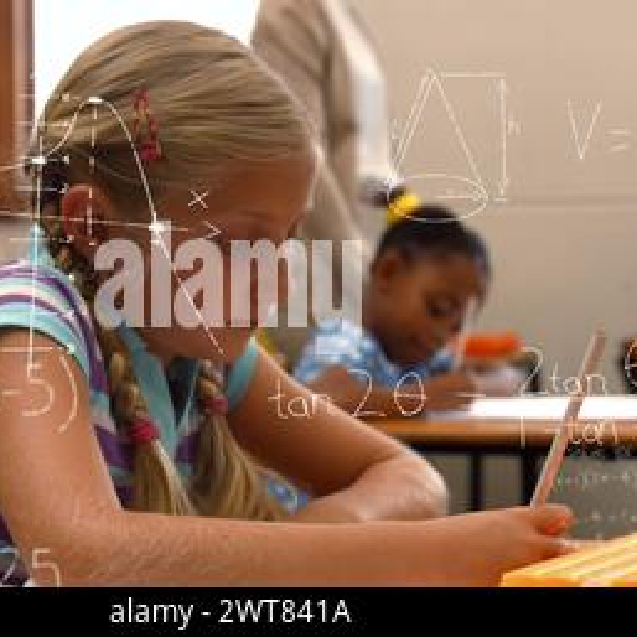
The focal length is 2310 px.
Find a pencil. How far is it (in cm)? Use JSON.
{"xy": [464, 333], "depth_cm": 354.6}
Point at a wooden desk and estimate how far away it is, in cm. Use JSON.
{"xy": [583, 432], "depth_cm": 303.1}
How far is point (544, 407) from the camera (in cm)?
308.6
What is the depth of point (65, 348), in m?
2.909
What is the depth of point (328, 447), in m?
3.179
